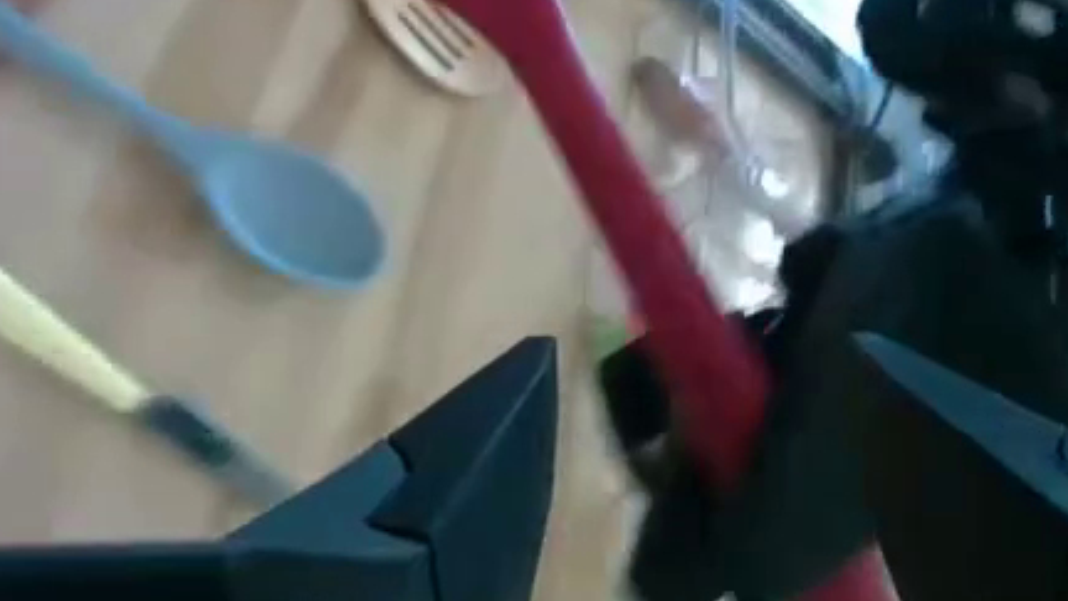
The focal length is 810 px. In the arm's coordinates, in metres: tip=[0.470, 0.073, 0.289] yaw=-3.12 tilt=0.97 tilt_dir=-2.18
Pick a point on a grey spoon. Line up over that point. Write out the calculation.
Grey spoon: at (260, 194)
Where the gripper would land: (187, 488)
Gap right in the picture ≈ 0.003 m
Gap up in the picture ≈ 0.123 m
Picture right, in the arm's axes = (cos(yaw), sin(yaw)) = (cos(-3.12), sin(-3.12)) = (-1.000, -0.022)
Picture up, in the arm's axes = (-sin(yaw), cos(yaw)) = (0.022, -1.000)
Move = gap right * picture right + gap up * picture up = 0.003 * (-1.000, -0.022) + 0.123 * (0.022, -1.000) = (0.000, -0.123) m
Goal = tip + move = (0.470, 0.073) + (0.000, -0.123) = (0.470, -0.050) m
Length of the move = sqrt(0.000^2 + (-0.123)^2) = 0.123 m
Lined up to begin with (within 0.02 m)? 0.123 >= 0.02, so no
